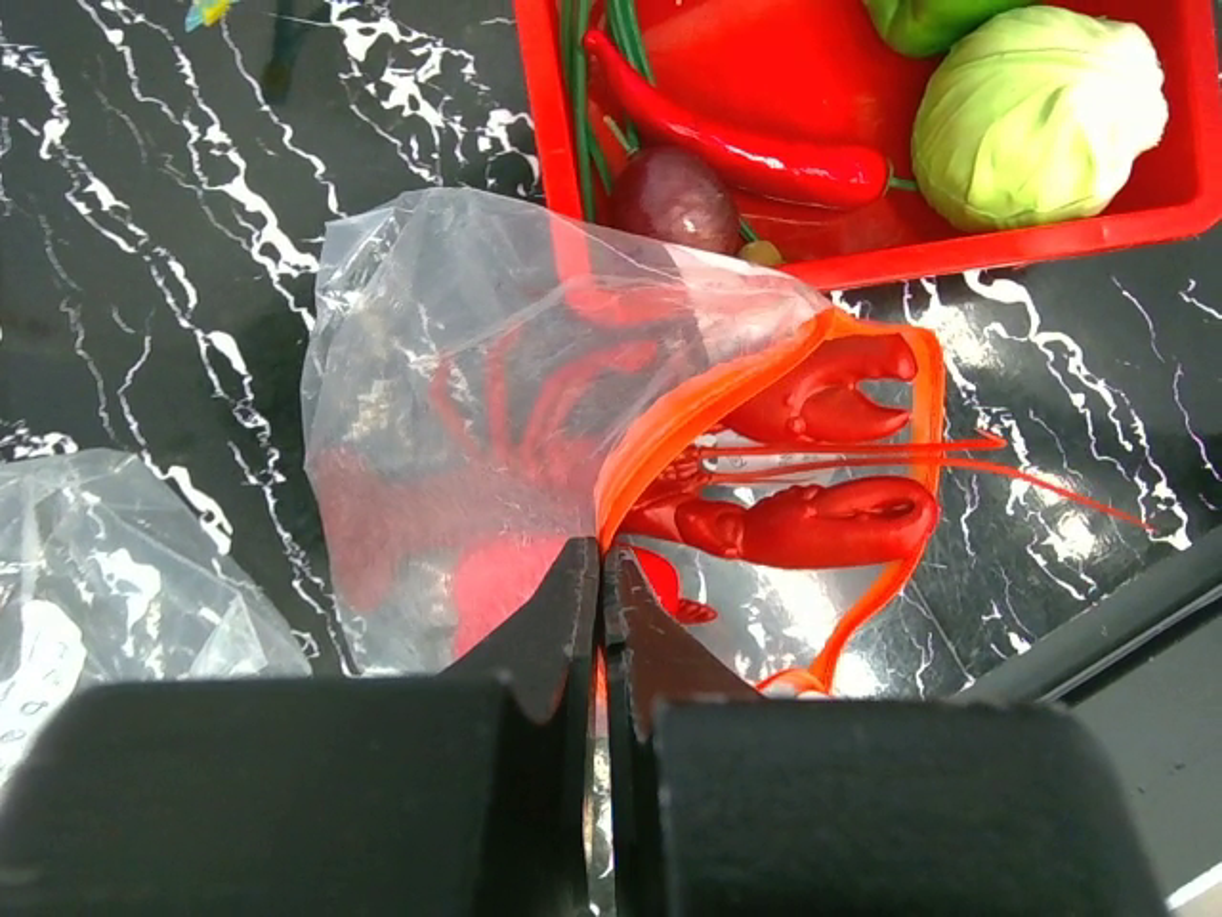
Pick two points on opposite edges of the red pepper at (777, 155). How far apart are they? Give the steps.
Physical span ~ 14.2 cm
Edges: (605, 81), (877, 199)
Apparent span = sqrt((877 - 605)**2 + (199 - 81)**2) = 296 px
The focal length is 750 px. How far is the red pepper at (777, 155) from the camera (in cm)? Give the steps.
Depth = focal length * physical span / apparent span = 750 * 14.2 / 296 = 36.0 cm
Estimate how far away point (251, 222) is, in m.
0.38
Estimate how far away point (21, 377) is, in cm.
37.9
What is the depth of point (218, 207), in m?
0.38
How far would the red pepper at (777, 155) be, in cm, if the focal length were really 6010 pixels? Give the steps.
Depth = focal length * physical span / apparent span = 6010 * 14.2 / 296 = 288.3 cm
